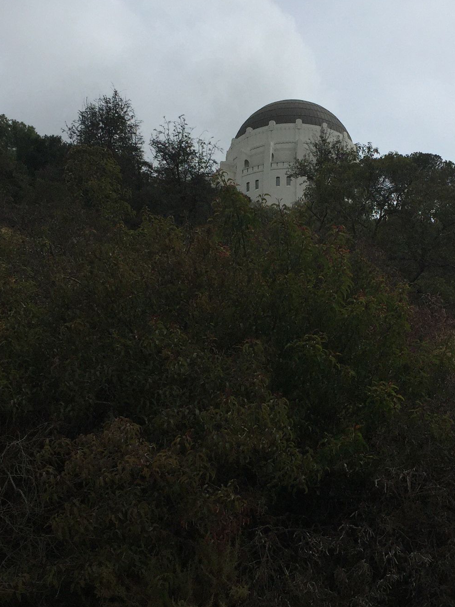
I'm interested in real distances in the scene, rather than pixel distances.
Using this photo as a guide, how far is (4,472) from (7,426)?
0.48 metres

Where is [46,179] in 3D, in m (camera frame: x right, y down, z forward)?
(-6.18, -4.20, 26.16)

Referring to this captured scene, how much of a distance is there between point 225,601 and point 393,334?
2.54 meters

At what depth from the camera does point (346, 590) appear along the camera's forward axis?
471cm

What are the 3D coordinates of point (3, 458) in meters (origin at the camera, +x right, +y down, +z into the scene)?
(-1.60, 1.11, 5.38)

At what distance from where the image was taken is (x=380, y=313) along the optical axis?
6018 mm

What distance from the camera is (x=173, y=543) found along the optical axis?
15.8 ft

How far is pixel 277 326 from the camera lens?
19.5 feet

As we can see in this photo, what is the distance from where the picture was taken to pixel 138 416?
526cm

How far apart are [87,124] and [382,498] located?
24441 millimetres

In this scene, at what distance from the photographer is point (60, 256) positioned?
6.95 meters

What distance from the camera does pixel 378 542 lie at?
4884mm

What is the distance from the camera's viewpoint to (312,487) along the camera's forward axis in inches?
217

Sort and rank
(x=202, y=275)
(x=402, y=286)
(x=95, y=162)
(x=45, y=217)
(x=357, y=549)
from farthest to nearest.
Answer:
(x=95, y=162), (x=45, y=217), (x=402, y=286), (x=202, y=275), (x=357, y=549)

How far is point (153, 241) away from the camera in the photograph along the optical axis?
6.34 metres

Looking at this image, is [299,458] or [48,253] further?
[48,253]

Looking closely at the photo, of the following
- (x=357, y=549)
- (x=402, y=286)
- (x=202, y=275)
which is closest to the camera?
(x=357, y=549)

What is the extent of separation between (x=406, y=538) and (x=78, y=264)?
3.32m

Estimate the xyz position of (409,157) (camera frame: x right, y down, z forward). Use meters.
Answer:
(4.71, -3.75, 19.32)

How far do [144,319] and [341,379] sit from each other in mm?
1552

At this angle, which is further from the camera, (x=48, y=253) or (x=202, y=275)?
(x=48, y=253)

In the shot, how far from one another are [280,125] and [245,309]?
34.3 m

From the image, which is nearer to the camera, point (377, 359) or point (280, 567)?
point (280, 567)
